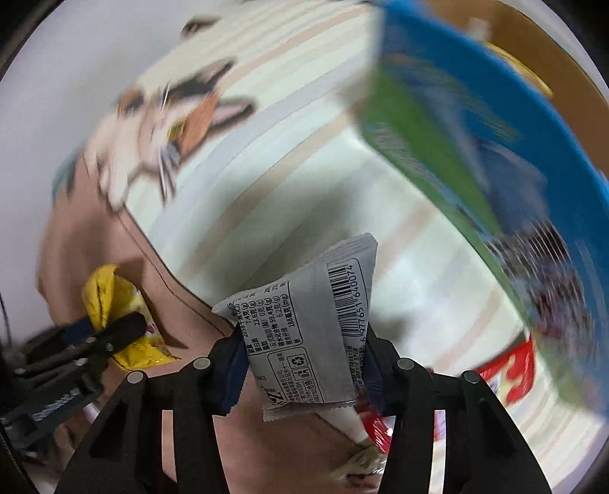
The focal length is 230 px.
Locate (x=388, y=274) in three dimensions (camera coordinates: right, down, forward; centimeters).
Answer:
(5.8, 1.1, 15.1)

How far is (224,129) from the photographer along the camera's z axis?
0.169 meters

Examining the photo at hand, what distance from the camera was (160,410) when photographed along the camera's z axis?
0.058m

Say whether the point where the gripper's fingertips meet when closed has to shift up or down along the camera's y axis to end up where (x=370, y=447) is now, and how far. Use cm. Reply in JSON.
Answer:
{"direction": "down", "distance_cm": 12.7}

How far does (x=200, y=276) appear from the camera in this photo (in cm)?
16.9

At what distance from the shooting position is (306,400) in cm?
10.3

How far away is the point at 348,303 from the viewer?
9.4 centimetres

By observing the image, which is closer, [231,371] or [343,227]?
[231,371]

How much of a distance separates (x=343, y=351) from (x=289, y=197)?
109mm

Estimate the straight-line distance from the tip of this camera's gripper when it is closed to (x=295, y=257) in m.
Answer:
0.049

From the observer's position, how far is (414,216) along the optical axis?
0.496 ft

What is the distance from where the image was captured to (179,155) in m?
0.173

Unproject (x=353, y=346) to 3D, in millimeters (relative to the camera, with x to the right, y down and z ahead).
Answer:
(22, 38, 95)

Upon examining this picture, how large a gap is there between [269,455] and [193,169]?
266 mm

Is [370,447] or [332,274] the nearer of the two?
[332,274]

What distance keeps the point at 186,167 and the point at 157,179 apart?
34 mm

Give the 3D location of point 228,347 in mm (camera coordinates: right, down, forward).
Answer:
(-30, 37, 87)

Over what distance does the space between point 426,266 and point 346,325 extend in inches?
3.54

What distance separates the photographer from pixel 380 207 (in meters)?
0.154

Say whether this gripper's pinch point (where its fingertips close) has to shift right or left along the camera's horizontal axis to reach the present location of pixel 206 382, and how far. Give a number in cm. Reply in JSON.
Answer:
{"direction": "left", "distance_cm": 3.4}

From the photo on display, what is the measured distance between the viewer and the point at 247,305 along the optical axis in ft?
0.324

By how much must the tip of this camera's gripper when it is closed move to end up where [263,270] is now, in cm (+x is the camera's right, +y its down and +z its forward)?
(-2.9, -2.8, 3.4)

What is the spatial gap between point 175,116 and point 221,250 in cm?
15.5

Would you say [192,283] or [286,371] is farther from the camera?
[192,283]

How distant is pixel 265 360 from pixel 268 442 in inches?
5.24
